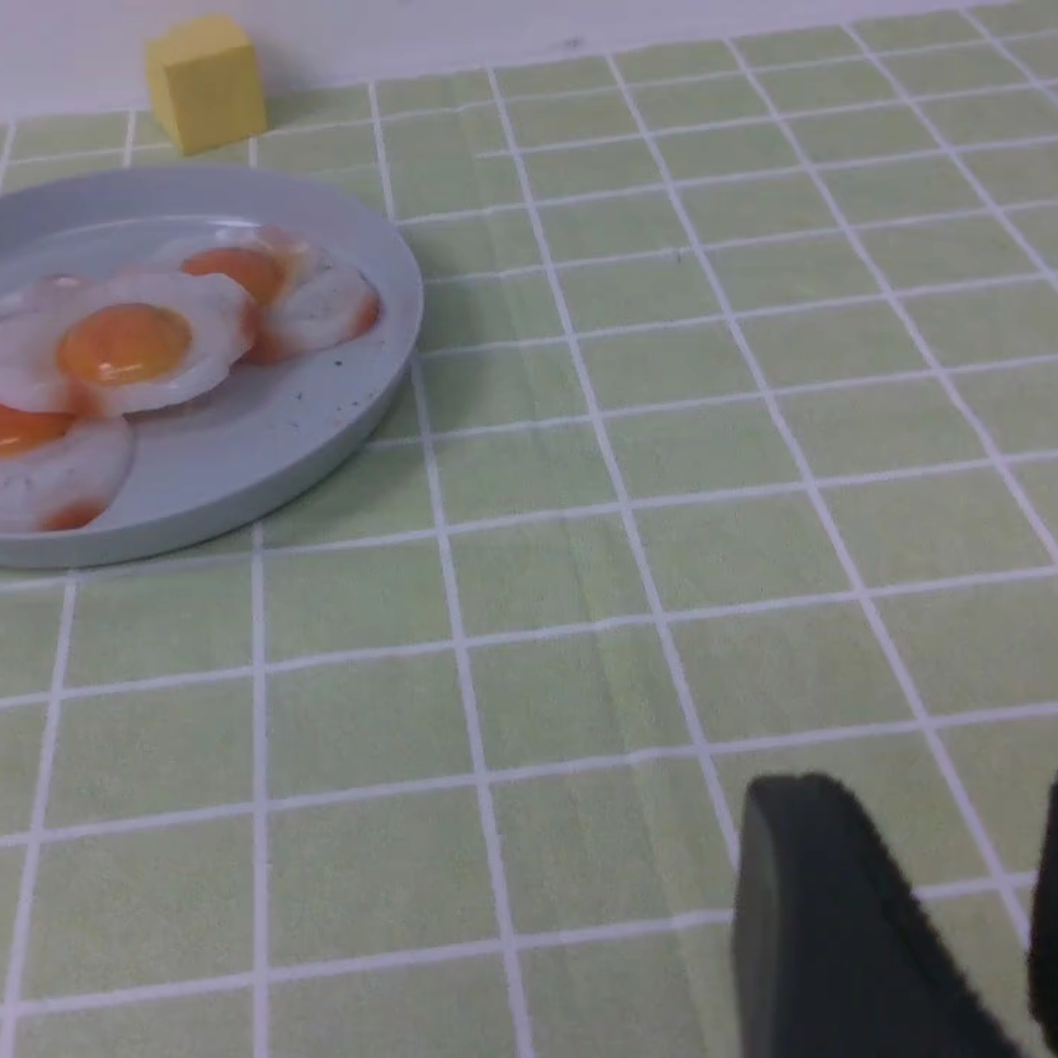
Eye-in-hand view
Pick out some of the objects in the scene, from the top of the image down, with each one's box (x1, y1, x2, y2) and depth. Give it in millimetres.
yellow block: [145, 15, 267, 156]; 504 mm
fried egg: [153, 226, 381, 364]; 417 mm

